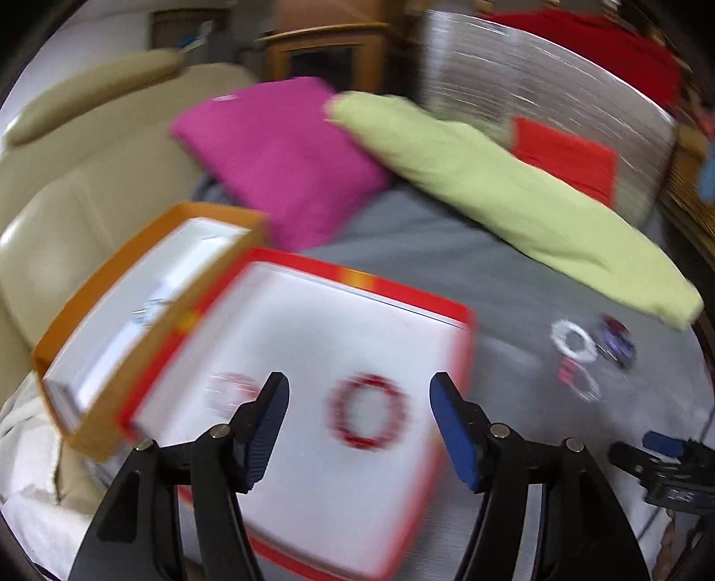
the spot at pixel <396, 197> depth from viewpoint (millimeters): 444
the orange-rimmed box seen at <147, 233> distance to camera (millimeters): 324
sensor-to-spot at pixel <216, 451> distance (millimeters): 61
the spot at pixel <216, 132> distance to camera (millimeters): 331
